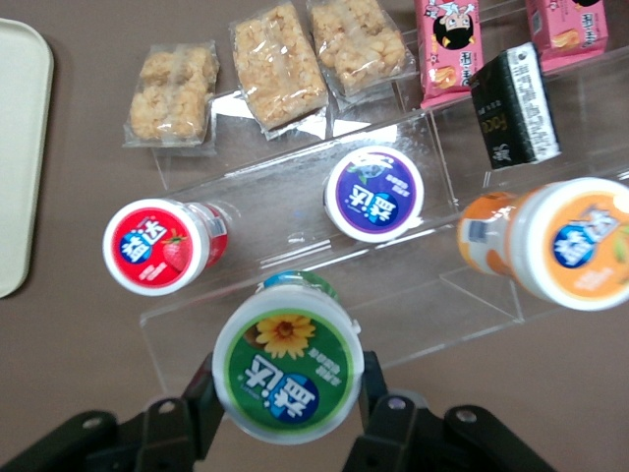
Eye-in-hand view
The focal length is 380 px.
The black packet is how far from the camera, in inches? 9.5 inches
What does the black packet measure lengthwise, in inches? 2.8 inches
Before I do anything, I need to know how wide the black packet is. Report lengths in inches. 1.9 inches
